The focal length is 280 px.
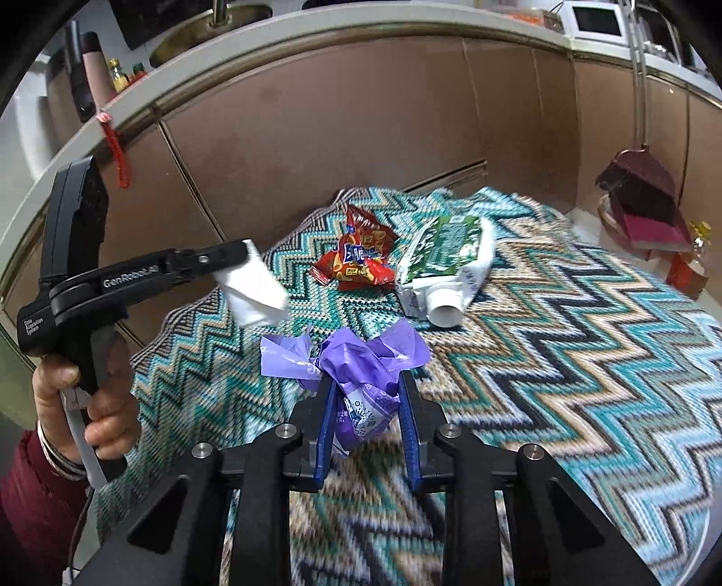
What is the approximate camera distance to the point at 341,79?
326 mm

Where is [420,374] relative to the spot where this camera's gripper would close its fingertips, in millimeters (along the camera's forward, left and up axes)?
(54, -35, -9)

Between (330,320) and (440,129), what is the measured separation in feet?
1.486

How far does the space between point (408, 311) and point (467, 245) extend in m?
0.076

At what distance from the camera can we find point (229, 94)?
26.8 centimetres

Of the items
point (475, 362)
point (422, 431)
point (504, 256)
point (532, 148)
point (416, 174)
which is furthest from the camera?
point (532, 148)

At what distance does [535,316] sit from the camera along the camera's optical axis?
18.3cm

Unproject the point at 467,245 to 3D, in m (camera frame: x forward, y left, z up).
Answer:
(0.223, -0.085, 0.053)

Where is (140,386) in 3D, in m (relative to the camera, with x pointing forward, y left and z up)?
(0.259, 0.294, -0.102)

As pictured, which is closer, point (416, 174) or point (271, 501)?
point (271, 501)

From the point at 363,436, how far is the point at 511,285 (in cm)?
17.1

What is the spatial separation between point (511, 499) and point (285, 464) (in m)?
0.064

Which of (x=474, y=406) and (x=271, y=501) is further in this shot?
(x=474, y=406)

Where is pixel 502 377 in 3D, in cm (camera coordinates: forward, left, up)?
(16.1, -8.7, -4.6)

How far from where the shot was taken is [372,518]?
124 mm

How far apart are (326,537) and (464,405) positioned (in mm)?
117

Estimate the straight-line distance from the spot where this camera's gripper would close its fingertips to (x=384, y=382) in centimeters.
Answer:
2.0

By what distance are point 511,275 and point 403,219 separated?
156 millimetres

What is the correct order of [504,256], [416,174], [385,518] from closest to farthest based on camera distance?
1. [385,518]
2. [504,256]
3. [416,174]

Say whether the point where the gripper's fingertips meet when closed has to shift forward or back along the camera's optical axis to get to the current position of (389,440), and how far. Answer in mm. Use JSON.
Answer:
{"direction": "forward", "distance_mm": 27}

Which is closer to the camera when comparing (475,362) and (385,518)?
(385,518)

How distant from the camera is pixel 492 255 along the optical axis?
21.2cm

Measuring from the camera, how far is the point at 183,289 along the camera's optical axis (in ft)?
1.298

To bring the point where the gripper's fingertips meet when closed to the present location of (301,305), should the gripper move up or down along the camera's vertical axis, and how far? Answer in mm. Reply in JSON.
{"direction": "up", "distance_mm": 38}

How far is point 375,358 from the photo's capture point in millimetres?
117

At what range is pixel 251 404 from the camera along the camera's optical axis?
0.203 m

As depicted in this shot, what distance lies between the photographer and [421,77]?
37.1 cm
